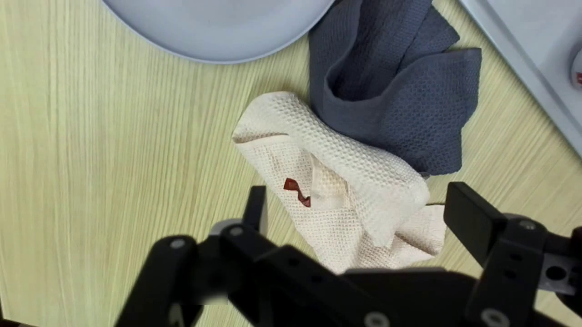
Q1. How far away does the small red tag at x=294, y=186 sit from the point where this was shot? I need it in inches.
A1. Depth: 14.5 in.

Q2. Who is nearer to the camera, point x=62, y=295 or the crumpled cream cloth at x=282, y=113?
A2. Pretty sure it's the crumpled cream cloth at x=282, y=113.

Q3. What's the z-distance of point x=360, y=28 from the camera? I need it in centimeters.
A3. 31.0 cm or so.

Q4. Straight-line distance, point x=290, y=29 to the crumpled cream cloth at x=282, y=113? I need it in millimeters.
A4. About 80 mm apart.

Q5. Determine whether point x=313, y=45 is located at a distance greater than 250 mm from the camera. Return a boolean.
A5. True

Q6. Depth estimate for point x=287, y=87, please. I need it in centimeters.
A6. Somewhere near 35.1 cm.

